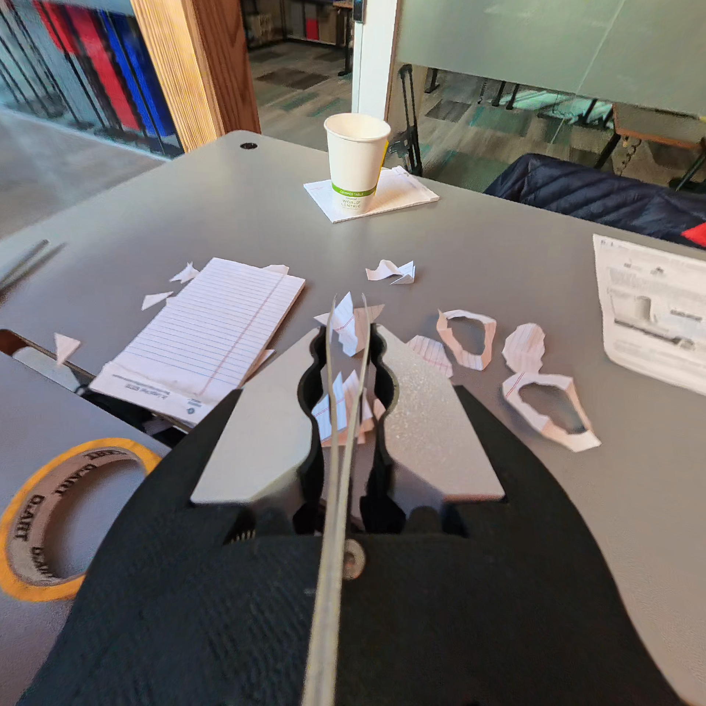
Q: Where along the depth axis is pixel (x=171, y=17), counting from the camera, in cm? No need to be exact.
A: 64 centimetres.
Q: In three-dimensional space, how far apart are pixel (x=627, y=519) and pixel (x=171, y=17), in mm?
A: 1124 millimetres.
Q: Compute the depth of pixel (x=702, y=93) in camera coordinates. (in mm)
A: 1268 millimetres.
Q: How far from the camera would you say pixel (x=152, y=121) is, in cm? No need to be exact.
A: 294 centimetres.
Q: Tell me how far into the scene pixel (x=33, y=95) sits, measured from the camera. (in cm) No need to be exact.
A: 320 centimetres.
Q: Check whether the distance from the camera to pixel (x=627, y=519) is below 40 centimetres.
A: Yes.
